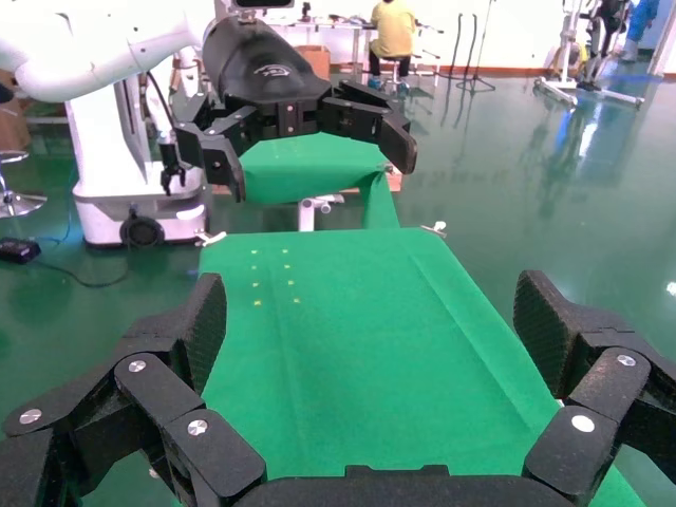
point 270,459 depth (metres):
0.6
point 469,359 depth (metres):
0.8
point 611,281 depth (metres):
2.0
